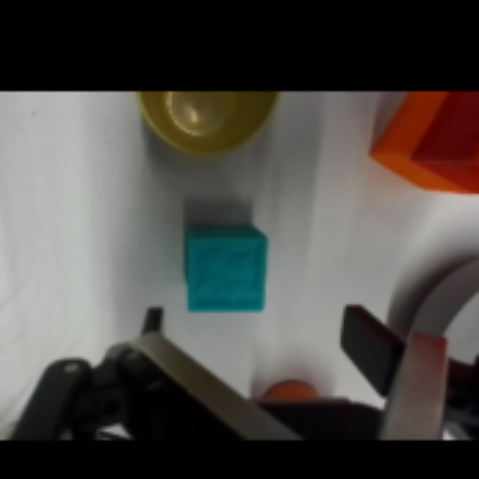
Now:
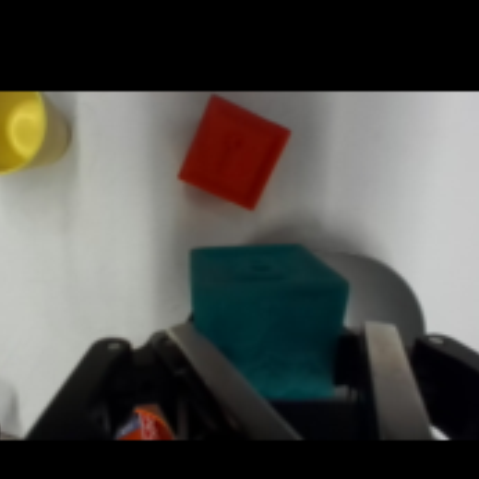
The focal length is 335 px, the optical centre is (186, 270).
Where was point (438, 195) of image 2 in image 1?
out of view
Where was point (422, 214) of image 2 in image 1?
out of view
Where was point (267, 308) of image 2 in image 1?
moved
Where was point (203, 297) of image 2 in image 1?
moved
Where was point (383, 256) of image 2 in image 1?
out of view
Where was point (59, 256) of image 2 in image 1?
hidden
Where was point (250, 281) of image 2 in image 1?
moved
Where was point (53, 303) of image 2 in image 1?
hidden
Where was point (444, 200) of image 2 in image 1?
out of view
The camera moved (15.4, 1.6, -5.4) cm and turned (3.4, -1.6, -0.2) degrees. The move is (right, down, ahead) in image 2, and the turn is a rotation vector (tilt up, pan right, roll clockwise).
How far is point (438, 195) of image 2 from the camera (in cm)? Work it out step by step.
In image 1: out of view, so can't triangulate
Depth: about 31.9 cm
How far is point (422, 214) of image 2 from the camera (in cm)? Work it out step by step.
In image 1: out of view, so can't triangulate
Depth: about 32.2 cm
